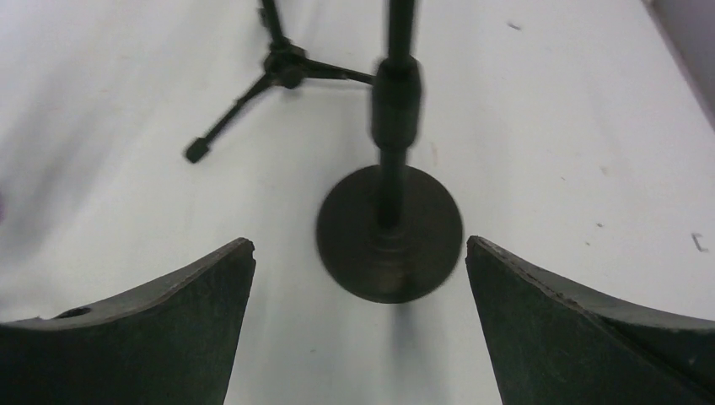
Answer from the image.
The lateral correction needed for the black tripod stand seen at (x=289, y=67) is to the left.
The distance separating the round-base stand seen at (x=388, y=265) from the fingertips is 10 centimeters.
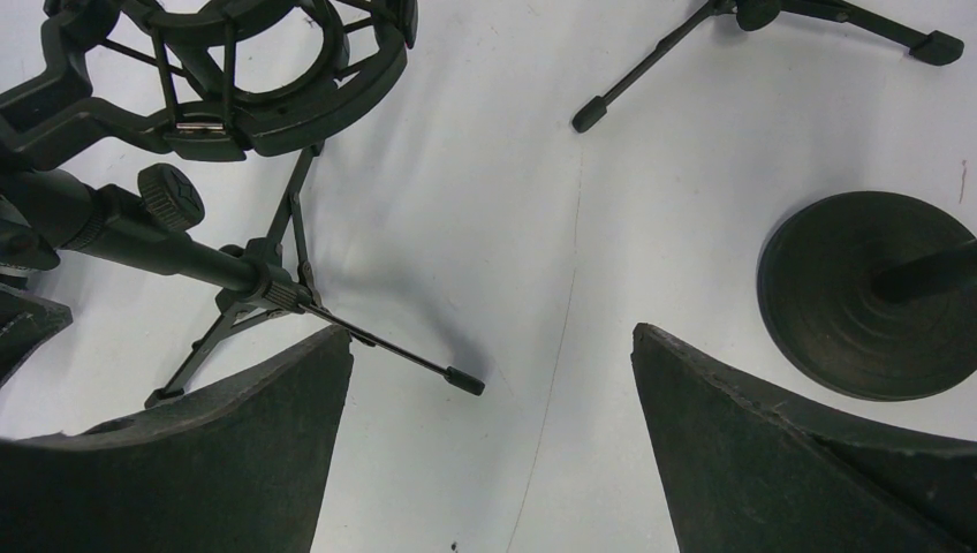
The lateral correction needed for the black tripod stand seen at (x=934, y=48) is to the right.
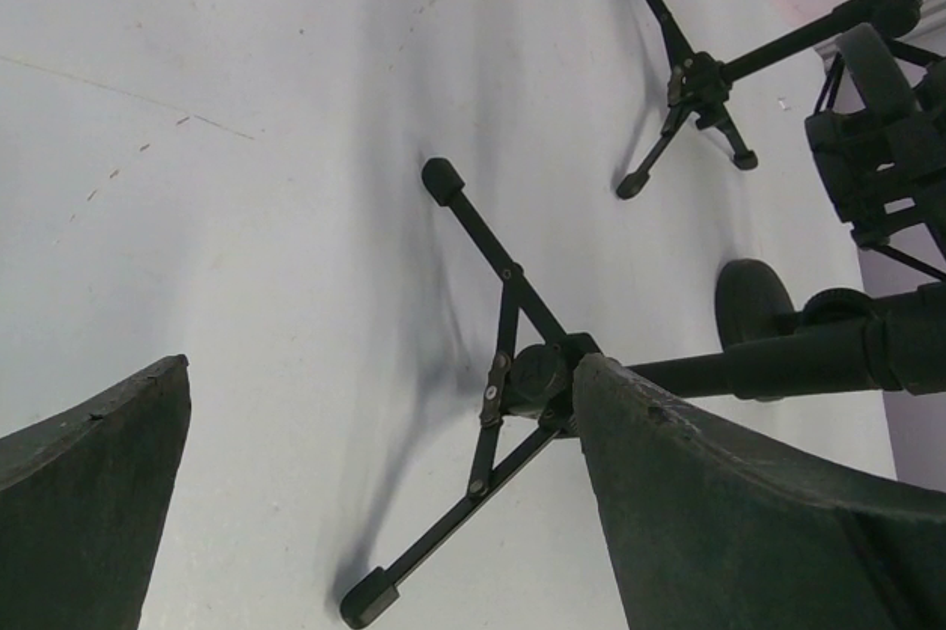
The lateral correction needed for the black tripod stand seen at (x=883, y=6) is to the right.
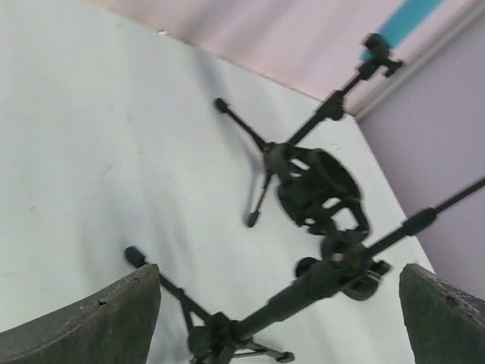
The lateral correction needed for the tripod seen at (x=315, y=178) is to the right.
